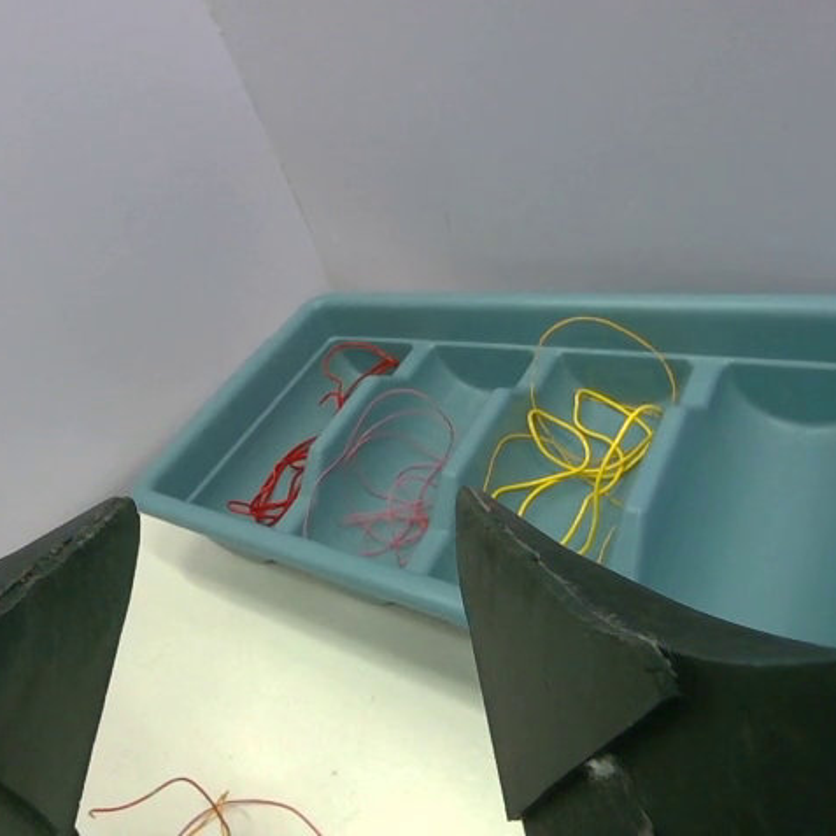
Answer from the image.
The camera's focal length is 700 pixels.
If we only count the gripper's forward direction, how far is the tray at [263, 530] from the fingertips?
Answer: ~0.166 m
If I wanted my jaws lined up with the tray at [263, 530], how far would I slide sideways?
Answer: left 0.032 m
